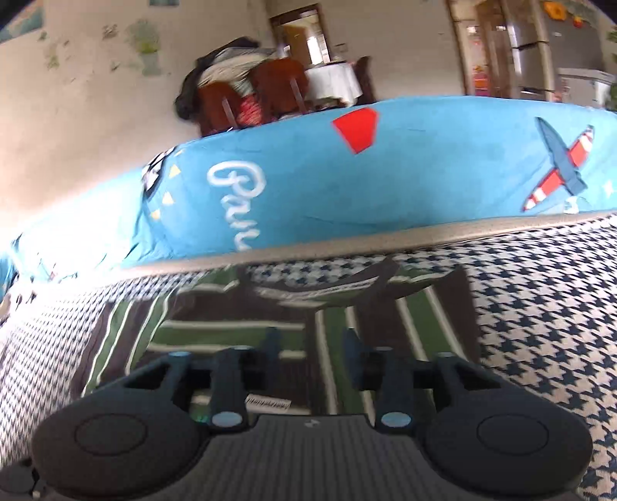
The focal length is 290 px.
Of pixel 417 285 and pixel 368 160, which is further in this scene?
pixel 368 160

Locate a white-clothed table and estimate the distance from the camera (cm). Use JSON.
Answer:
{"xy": [334, 83], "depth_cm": 154.2}

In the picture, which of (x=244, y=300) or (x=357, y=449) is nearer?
(x=357, y=449)

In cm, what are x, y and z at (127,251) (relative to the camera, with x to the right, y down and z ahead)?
(-33.6, -3.1, 45.2)

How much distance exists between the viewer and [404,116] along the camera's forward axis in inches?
12.21

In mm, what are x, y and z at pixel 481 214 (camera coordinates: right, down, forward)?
(221, -69, 321)

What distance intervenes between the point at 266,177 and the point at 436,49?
3906 mm

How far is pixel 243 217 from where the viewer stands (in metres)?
0.389

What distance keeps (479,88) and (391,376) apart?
4.652m

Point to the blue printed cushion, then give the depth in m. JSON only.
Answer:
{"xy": [347, 185], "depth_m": 0.349}

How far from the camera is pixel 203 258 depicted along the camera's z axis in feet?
1.356

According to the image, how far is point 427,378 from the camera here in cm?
7.5

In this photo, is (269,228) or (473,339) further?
(269,228)

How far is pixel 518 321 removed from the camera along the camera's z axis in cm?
20.0

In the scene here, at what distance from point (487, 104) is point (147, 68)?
183.2 centimetres

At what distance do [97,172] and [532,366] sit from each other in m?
1.634

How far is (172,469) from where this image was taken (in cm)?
3.8

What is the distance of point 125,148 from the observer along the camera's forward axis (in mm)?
1220

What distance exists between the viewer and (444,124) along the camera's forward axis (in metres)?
0.300
